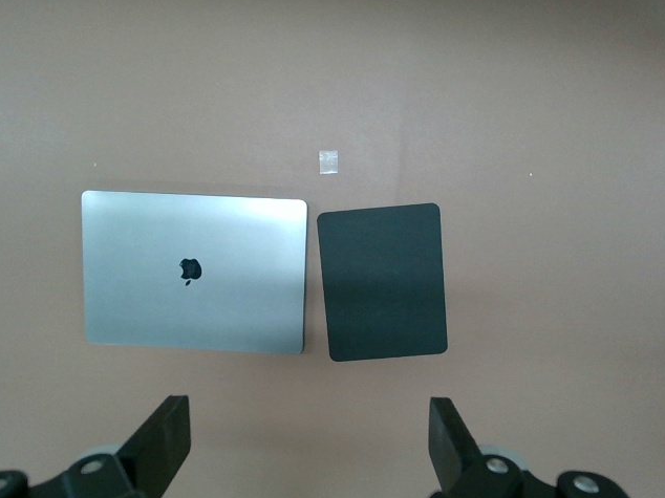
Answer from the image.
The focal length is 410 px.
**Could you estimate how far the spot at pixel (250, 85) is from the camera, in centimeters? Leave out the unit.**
52.9

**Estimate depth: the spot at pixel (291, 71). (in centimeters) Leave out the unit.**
52.5

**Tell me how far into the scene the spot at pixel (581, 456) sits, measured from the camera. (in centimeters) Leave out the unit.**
56.8

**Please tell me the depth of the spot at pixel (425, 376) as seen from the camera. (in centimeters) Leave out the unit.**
56.4

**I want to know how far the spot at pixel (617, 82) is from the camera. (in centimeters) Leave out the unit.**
51.0

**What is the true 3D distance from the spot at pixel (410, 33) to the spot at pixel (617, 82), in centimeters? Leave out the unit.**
26.9

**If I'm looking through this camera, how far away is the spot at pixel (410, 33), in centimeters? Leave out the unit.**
51.4

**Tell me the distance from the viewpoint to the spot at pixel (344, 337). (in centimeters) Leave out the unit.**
56.0

